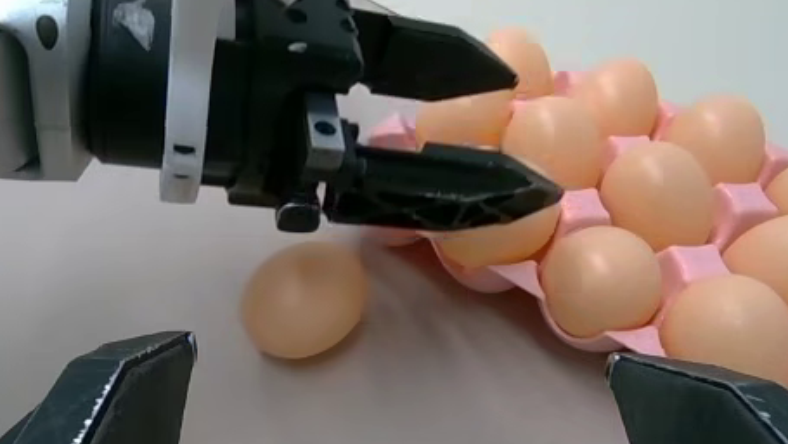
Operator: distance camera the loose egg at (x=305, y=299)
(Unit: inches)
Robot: 9.5
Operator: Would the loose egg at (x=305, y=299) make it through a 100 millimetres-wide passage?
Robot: yes
